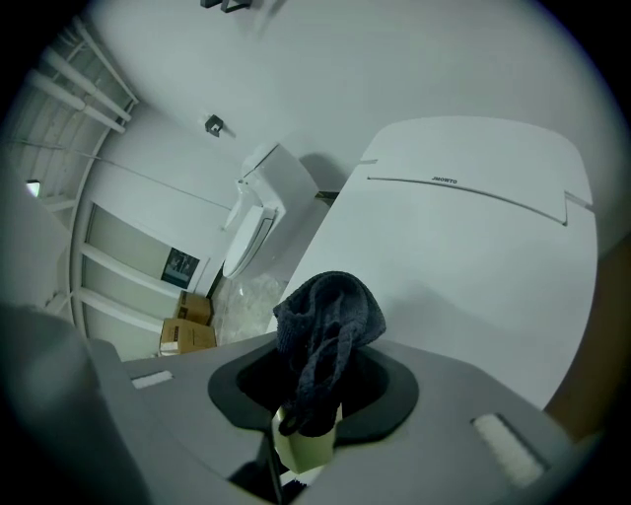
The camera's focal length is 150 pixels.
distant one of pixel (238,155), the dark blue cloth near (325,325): Pixel (238,155)
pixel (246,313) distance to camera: 1.283 metres
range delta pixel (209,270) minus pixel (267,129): 1.517 metres
